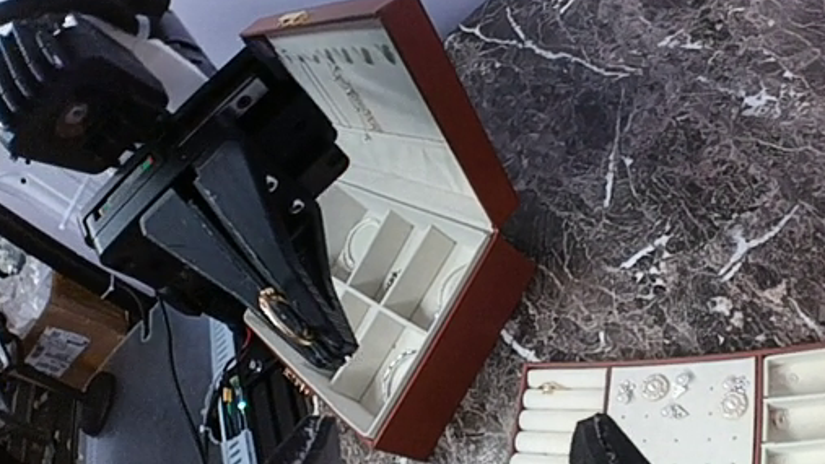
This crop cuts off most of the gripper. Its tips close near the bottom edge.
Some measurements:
(1) How far left/right must the TCP travel to sit in line with the jewelry box near (430, 284)? Round it. Spell it out.
Solution: Left: two centimetres.
(2) What depth does the camera see the jewelry box near (430, 284) at? Round it. Spell it out.
Solution: Forty-six centimetres.
